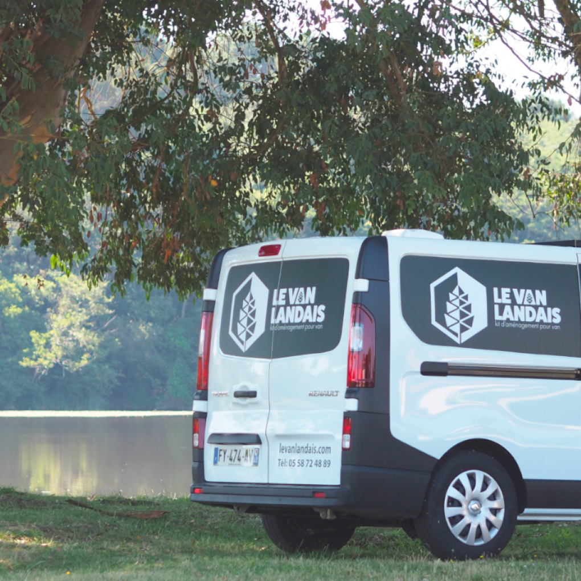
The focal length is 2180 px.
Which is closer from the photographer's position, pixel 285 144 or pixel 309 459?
pixel 309 459

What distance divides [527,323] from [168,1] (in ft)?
38.9

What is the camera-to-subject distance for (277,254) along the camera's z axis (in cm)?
1491

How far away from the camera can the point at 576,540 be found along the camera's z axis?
17922 millimetres

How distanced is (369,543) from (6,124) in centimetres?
521

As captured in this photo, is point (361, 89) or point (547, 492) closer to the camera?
point (547, 492)

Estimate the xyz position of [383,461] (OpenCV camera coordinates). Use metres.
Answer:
(0.58, 1.07, 13.67)

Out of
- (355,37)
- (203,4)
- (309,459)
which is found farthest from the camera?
(203,4)

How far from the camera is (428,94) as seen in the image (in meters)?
25.1

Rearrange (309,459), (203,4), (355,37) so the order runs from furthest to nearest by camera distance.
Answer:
1. (203,4)
2. (355,37)
3. (309,459)

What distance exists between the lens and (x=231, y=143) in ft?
85.8

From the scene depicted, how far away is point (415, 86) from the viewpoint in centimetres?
2444

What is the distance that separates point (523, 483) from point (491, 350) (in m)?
0.96

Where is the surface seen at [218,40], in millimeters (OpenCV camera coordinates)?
(-955, -3310, 28875)

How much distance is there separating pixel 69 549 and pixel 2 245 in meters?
14.1

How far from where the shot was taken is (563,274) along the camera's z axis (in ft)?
49.8

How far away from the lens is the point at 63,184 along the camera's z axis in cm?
2055

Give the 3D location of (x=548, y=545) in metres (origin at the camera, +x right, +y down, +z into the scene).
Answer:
(2.08, 2.06, 17.61)

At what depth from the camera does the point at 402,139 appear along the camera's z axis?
23.1m

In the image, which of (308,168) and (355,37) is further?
(308,168)

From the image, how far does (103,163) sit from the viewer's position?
22.4 m

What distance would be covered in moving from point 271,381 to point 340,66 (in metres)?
10.1

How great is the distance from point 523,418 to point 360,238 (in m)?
1.67
